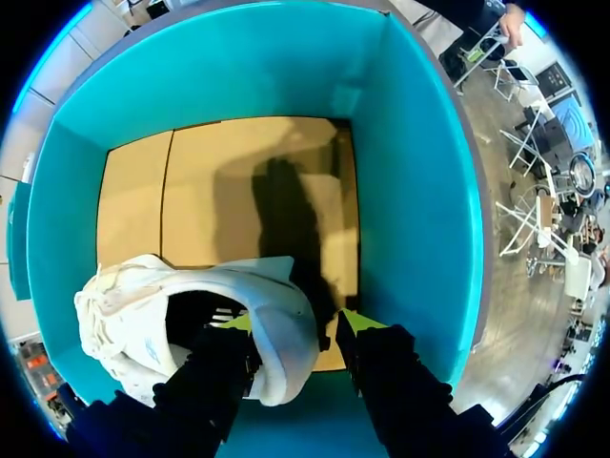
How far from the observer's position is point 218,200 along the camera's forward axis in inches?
7.32

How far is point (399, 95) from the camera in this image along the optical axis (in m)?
0.091

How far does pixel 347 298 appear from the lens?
186mm

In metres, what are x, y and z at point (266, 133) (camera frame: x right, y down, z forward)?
(-0.039, -0.106, 0.192)

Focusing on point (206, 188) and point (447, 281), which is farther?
point (206, 188)

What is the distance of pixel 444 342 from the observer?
64 millimetres

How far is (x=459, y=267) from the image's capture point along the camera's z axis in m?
0.062

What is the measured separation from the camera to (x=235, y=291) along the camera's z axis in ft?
0.303

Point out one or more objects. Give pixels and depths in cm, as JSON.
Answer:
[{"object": "shoe", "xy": [281, 348], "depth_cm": 7.9}]

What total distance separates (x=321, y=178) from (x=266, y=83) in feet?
0.354

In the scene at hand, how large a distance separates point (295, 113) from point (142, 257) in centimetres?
22.6

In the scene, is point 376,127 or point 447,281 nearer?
point 447,281

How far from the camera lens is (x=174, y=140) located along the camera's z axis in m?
0.188

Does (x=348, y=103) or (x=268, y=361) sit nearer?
(x=268, y=361)

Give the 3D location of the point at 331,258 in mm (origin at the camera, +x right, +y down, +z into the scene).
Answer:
(26, 23, 187)

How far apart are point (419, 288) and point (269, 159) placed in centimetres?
17.2

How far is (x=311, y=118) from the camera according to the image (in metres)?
0.195

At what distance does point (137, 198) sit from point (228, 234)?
137 mm
